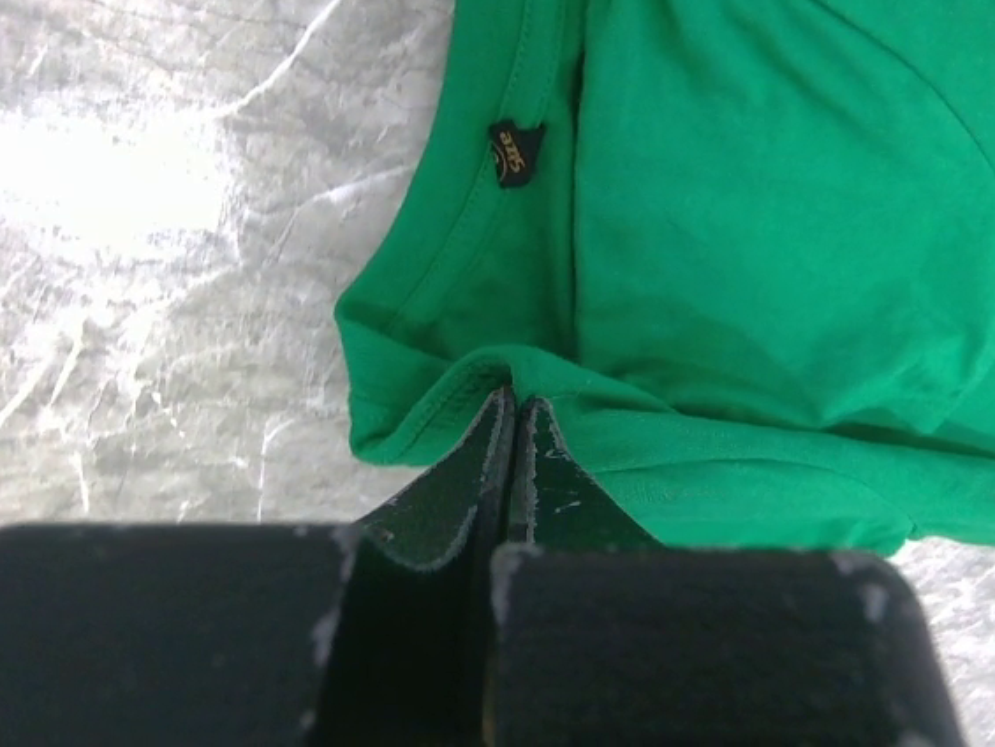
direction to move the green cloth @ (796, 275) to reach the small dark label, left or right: left
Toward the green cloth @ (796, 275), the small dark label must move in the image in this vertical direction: down.
